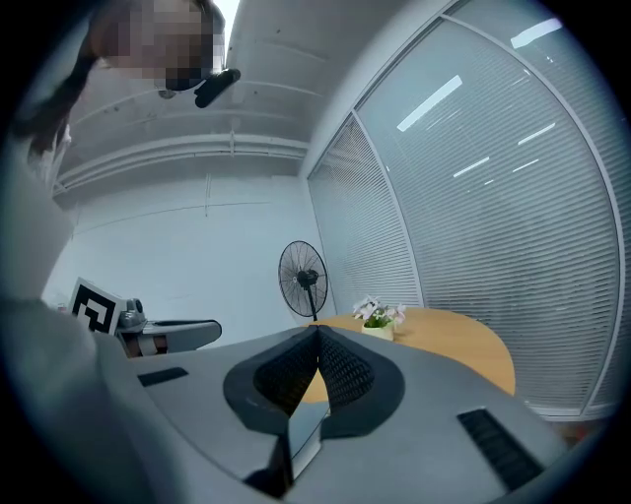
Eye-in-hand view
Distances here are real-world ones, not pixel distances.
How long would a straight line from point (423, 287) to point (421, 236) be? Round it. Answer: 31 cm
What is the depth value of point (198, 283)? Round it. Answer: 136 cm
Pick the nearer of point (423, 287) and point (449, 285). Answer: point (449, 285)
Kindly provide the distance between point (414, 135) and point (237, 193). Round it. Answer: 200 cm
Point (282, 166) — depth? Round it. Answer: 218 cm
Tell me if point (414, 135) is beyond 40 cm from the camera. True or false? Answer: true
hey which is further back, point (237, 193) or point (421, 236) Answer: point (237, 193)
